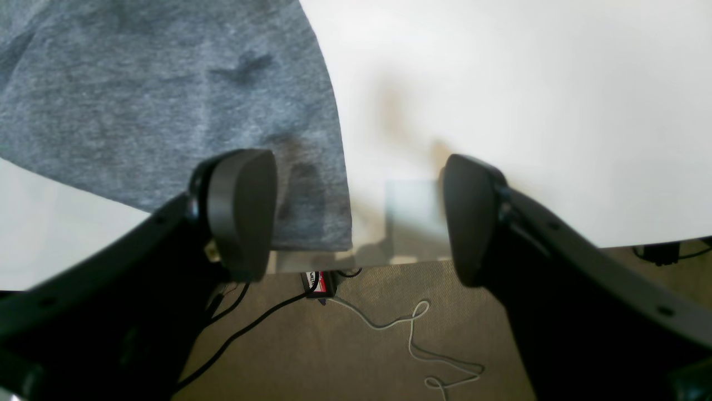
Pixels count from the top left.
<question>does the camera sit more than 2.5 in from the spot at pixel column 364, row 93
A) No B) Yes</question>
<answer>B</answer>
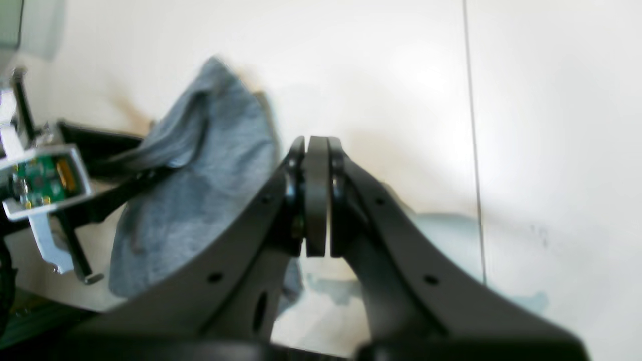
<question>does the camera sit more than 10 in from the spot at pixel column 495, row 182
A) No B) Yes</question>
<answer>A</answer>
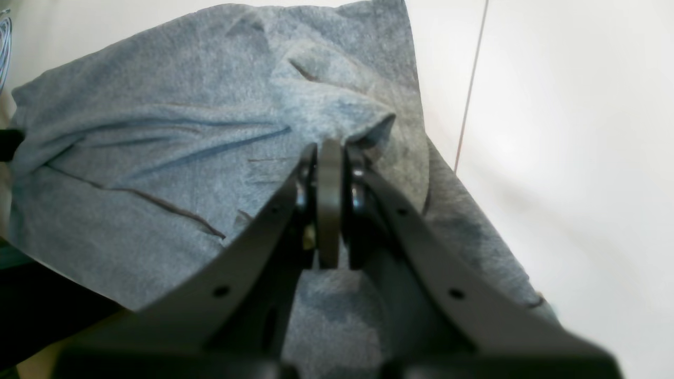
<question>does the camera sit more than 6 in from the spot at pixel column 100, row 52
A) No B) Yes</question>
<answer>B</answer>
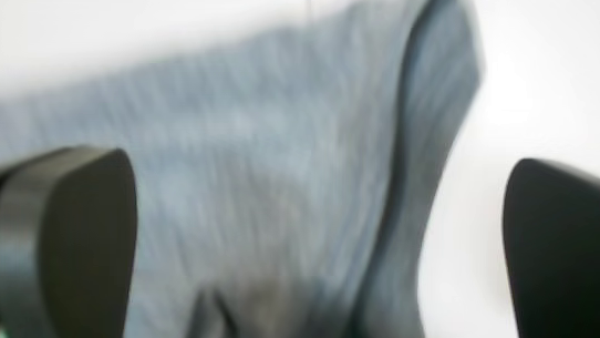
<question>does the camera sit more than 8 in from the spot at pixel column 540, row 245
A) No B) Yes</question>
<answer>A</answer>
